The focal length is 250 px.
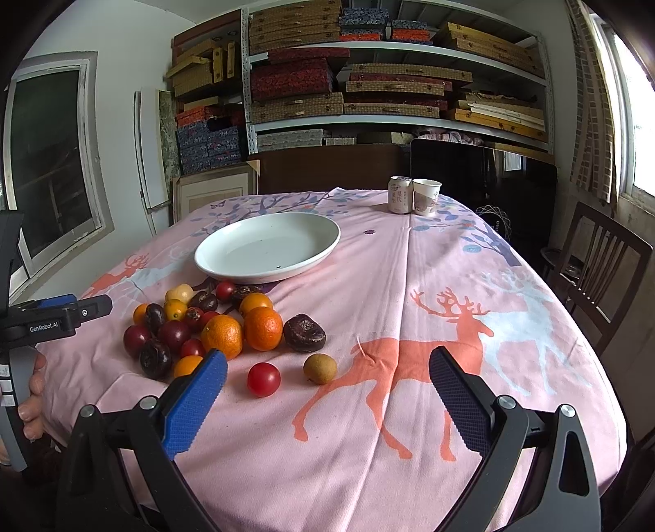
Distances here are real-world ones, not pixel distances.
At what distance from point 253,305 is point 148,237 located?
156.2 cm

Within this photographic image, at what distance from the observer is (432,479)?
0.399ft

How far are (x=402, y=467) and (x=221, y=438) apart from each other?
0.453ft

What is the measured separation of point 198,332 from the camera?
0.853 ft

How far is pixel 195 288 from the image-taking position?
0.36 metres

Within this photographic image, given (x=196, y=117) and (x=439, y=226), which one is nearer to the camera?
(x=439, y=226)

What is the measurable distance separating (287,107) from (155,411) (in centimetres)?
151.1

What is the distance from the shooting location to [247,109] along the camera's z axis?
1.20 m

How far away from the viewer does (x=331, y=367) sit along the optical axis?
8.20 inches

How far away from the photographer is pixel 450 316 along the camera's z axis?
275 millimetres

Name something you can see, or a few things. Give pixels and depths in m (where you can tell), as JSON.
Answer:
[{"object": "wooden chair", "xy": [602, 266]}, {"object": "small brown fruit", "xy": [320, 369], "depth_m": 0.205}, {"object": "can", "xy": [400, 195], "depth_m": 0.587}, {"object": "paper cup", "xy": [427, 196], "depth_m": 0.559}, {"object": "plate", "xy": [268, 247], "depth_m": 0.454}, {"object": "red tomato", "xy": [263, 379], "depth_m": 0.194}]

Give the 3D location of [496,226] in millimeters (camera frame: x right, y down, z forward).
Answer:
(956, -298, 1192)

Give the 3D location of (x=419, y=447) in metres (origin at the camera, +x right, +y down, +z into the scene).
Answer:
(0.066, 0.123, 0.145)

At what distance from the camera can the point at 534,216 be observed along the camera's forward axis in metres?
1.10

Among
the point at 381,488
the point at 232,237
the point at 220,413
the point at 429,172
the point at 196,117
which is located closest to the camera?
the point at 381,488

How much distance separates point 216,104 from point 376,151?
1.20 m

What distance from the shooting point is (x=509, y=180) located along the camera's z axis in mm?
1068

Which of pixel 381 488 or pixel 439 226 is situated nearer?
pixel 381 488
